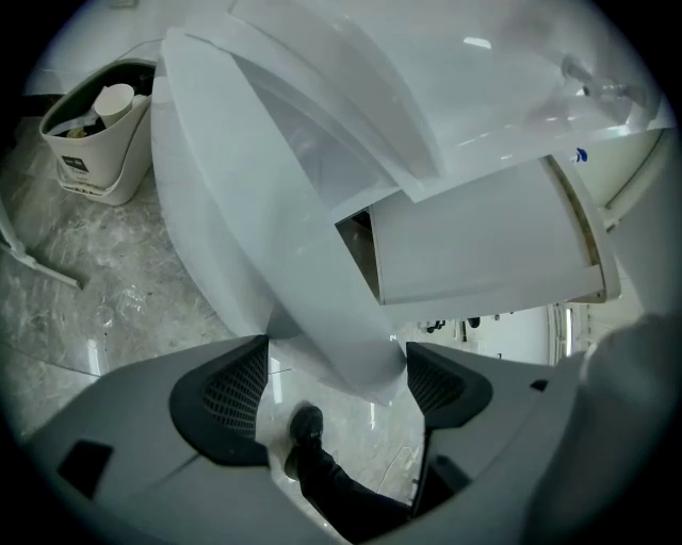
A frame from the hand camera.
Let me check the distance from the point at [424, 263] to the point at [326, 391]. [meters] 0.523
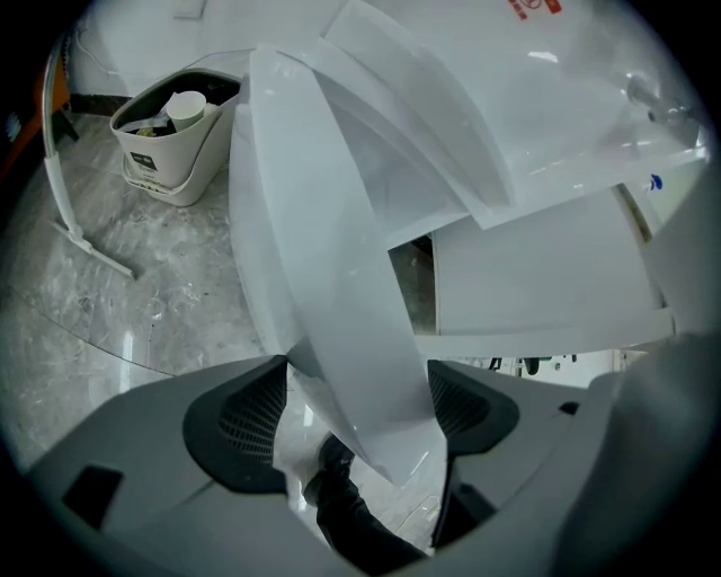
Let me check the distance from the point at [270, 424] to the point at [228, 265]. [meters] 0.401
